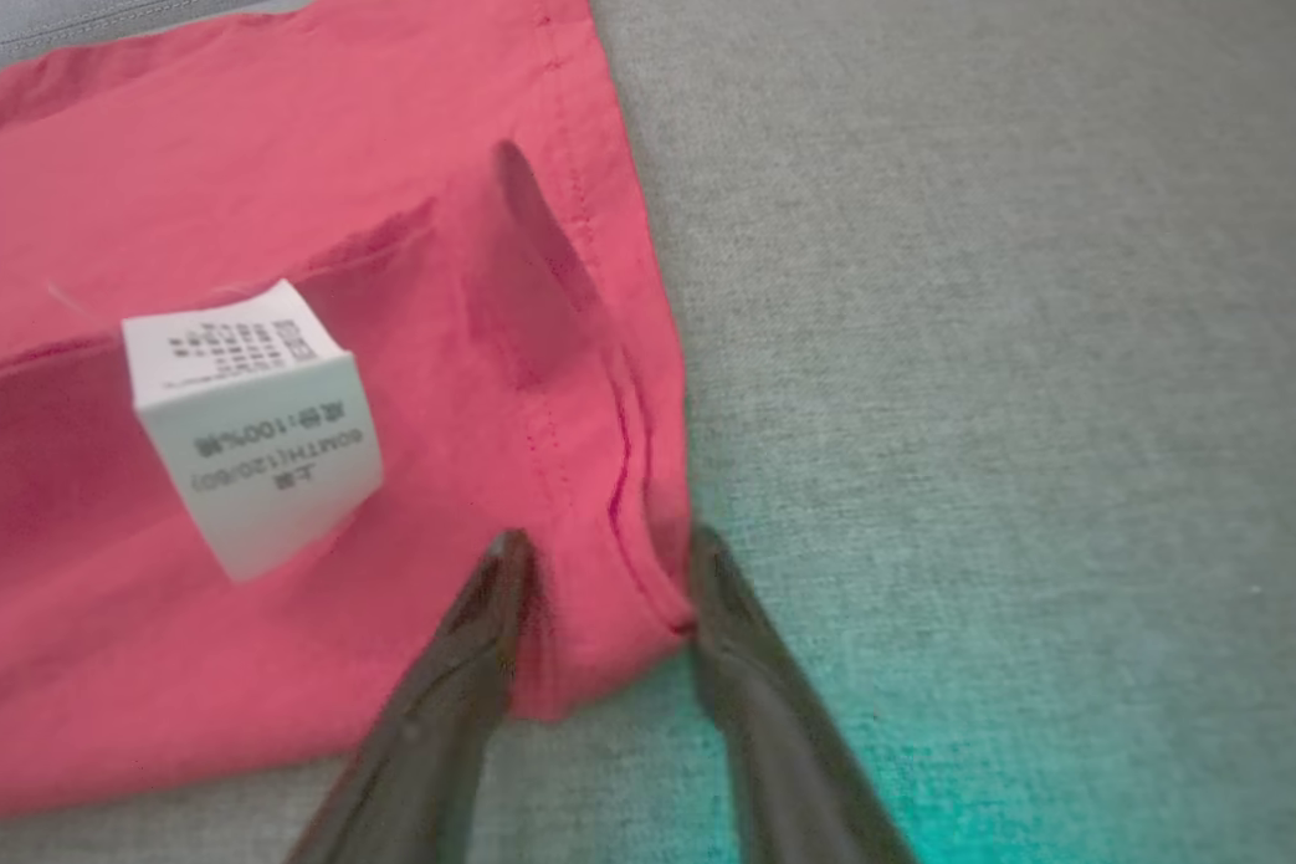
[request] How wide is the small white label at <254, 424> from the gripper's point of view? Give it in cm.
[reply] Maybe 2.9 cm.
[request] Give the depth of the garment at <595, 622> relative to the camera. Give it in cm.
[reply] 9.5 cm, roughly.
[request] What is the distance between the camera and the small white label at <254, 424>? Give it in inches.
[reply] That's 3.3 in.
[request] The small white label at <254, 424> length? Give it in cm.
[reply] around 4.1 cm
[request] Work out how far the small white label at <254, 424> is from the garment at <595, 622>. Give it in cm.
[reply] They're about 5.7 cm apart.
